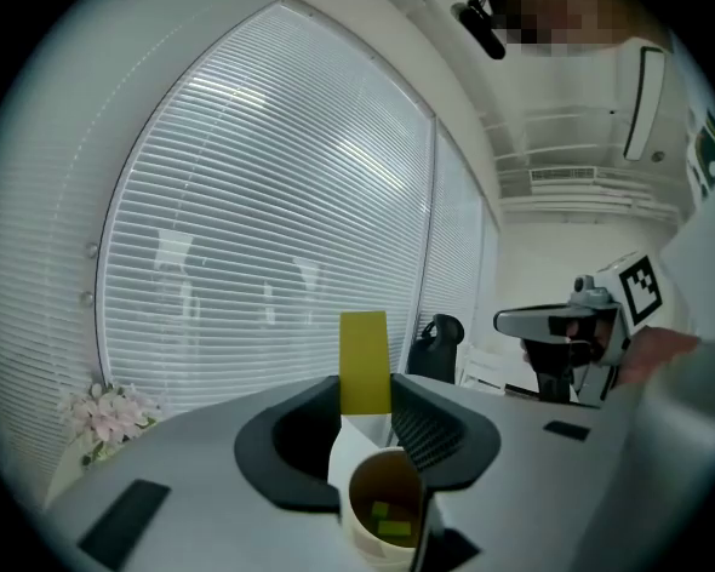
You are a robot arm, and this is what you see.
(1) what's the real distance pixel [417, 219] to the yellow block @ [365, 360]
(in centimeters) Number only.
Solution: 85.5
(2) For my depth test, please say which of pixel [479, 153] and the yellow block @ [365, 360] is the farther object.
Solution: pixel [479, 153]
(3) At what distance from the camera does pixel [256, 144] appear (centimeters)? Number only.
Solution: 37.3
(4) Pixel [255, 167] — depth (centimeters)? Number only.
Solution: 38.4
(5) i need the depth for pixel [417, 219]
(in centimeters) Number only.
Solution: 82.6
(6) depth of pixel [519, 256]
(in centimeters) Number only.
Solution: 228.9
